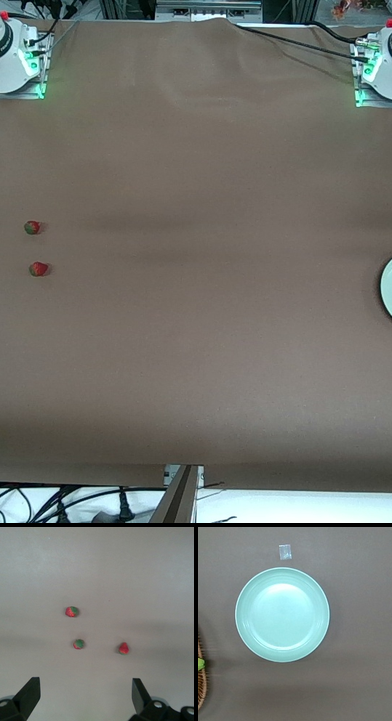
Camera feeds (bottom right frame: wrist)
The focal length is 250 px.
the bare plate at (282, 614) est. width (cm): 19.7
